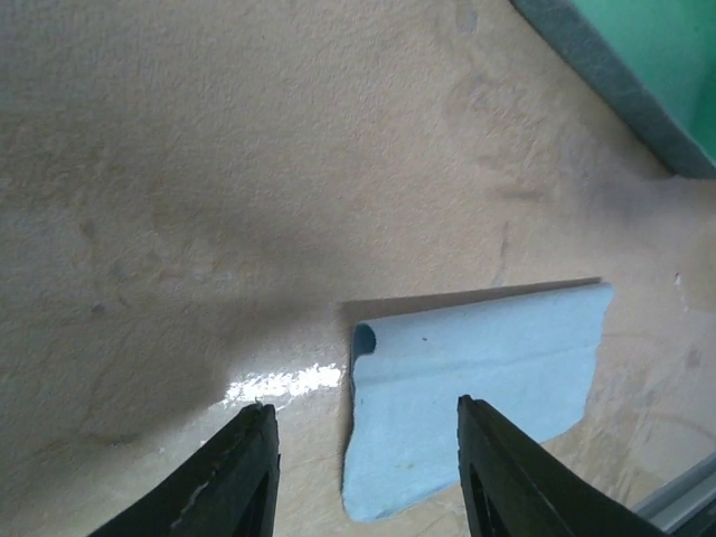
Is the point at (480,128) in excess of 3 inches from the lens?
yep
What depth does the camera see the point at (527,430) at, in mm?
Close to 184 millimetres.
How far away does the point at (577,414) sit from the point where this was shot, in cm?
20.5 centimetres from the camera.
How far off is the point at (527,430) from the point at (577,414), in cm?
3.9 centimetres or so.
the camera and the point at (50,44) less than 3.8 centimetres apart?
nope
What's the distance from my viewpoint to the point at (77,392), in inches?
Roughly 3.5 inches from the viewpoint.
